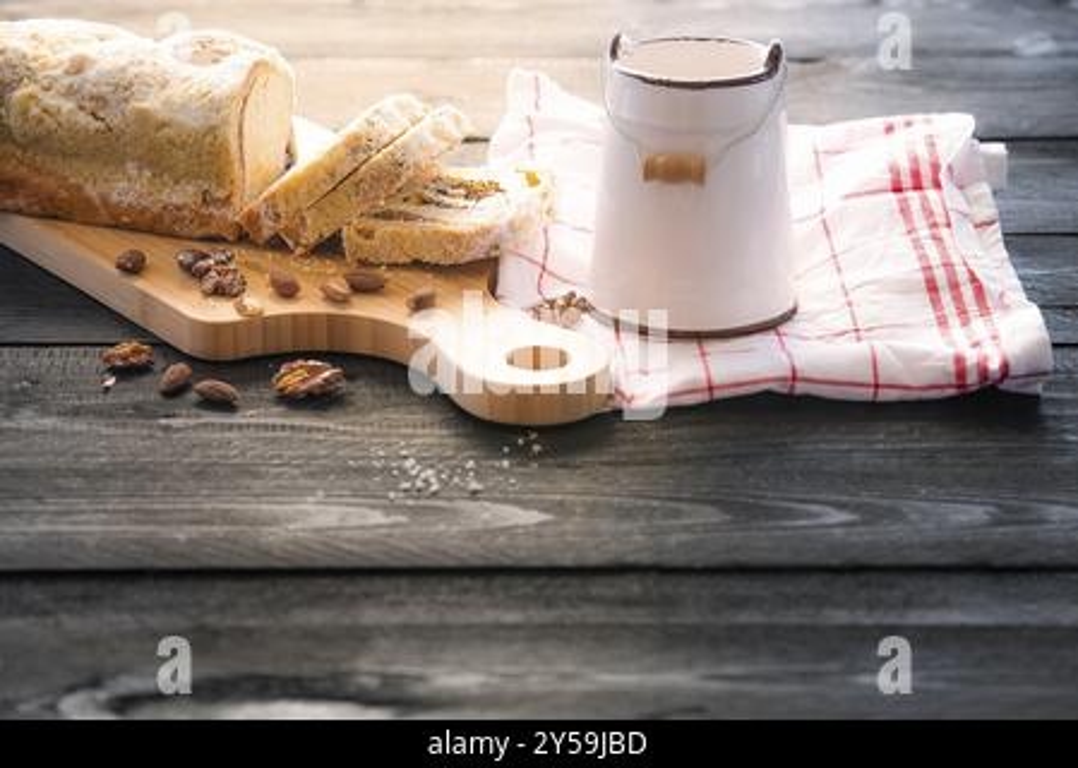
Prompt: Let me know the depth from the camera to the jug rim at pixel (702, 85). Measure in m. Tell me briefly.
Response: About 1.3 m from the camera.

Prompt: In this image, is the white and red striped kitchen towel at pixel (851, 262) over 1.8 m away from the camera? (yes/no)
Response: No.

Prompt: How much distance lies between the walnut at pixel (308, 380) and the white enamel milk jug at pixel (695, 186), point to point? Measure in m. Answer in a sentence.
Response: It comes to 0.2 m.

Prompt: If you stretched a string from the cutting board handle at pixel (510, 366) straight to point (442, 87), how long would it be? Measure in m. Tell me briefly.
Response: Straight line: 0.5 m.

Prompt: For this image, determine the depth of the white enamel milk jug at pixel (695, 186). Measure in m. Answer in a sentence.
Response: It's 1.3 m away.

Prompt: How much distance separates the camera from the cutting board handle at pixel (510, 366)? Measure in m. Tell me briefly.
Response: Maybe 1.3 m.

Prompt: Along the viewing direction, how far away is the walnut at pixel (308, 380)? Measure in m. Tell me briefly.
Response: 1.3 m or so.

